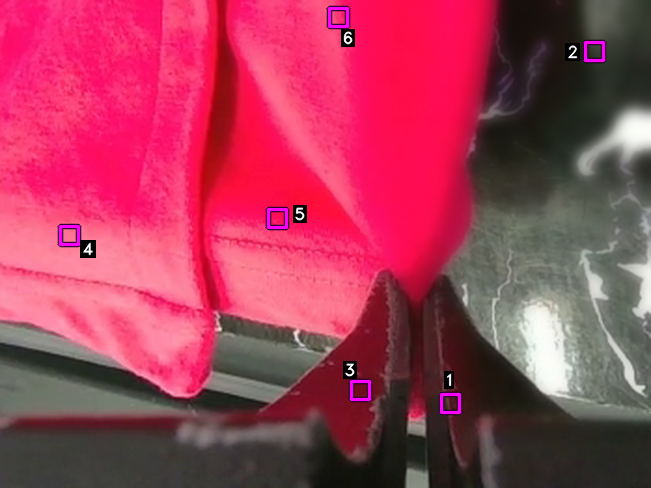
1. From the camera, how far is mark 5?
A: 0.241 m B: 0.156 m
B
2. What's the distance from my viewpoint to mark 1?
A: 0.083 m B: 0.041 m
A
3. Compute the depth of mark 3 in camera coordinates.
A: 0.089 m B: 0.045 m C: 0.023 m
A
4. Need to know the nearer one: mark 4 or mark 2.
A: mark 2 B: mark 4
A
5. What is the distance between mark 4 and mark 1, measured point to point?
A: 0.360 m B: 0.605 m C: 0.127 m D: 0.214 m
C
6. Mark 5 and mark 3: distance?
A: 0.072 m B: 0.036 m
A
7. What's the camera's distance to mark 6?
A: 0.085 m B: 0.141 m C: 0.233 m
B
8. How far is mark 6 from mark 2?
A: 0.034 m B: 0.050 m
B
